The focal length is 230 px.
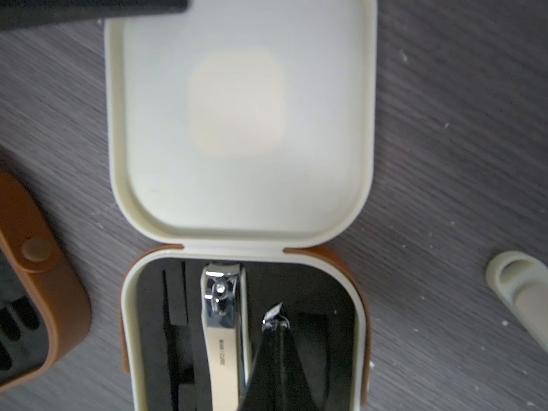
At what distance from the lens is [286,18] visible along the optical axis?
84mm

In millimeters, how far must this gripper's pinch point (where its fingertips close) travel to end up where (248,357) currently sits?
21

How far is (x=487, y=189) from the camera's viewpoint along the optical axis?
0.294ft

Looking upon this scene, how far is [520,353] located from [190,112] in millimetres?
173

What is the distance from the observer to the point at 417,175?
0.093 metres

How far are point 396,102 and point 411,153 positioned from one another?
0.065 ft

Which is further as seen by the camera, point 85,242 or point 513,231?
point 85,242

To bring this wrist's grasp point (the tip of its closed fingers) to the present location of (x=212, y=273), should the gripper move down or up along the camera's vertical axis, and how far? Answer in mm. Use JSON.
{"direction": "up", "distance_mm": 25}

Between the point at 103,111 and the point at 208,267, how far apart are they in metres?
0.082

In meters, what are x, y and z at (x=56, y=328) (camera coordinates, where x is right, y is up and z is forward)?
(-0.103, -0.055, 0.114)

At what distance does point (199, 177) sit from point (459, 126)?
0.106m

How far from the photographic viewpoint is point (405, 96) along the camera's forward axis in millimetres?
89

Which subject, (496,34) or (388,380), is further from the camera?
(388,380)

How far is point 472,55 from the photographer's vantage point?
83 mm

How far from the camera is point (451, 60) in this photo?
8.5cm

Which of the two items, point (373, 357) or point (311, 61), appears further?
point (373, 357)

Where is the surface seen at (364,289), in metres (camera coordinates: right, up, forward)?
(0.042, -0.036, 0.105)

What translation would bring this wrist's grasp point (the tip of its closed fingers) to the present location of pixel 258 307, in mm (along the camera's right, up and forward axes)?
(-11, 11, 3)

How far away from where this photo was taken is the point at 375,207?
0.320 ft

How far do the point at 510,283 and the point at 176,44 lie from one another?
158mm

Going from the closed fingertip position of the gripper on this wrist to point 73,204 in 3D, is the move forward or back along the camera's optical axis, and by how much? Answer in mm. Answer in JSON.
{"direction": "forward", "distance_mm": 25}

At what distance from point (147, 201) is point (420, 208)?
0.121 m

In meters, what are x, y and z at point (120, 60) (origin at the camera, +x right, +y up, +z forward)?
(-0.064, 0.056, 0.099)

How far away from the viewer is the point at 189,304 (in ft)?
0.333

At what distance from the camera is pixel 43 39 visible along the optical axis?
0.108 metres
